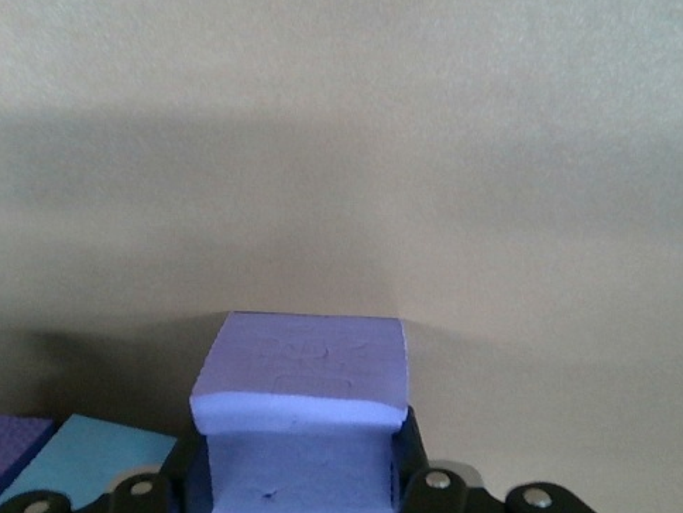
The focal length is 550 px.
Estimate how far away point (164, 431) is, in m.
0.204
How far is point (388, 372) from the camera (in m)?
0.155
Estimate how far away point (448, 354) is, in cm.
19.4
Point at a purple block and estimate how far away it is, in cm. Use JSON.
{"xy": [281, 372], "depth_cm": 14.9}
